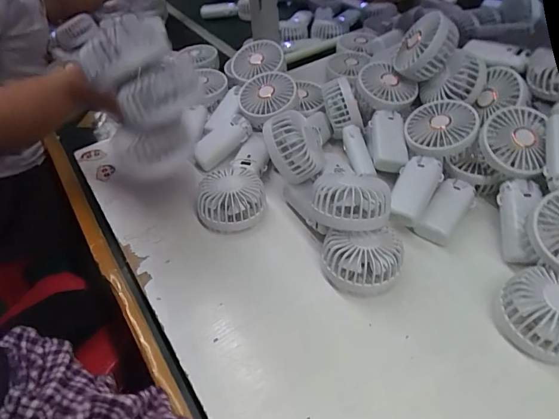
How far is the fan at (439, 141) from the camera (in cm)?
50.0
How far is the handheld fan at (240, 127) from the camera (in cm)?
59.1
